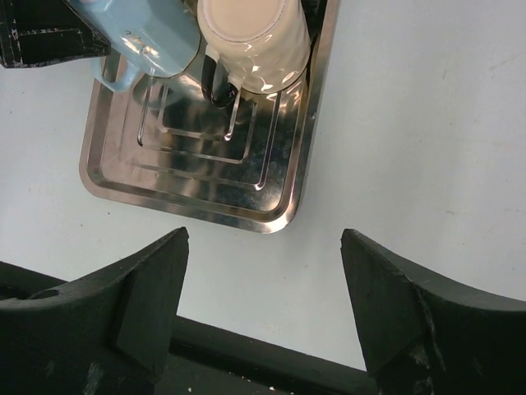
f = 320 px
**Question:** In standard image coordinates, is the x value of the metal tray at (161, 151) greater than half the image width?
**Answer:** no

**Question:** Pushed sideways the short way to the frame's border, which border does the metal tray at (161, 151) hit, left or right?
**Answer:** left

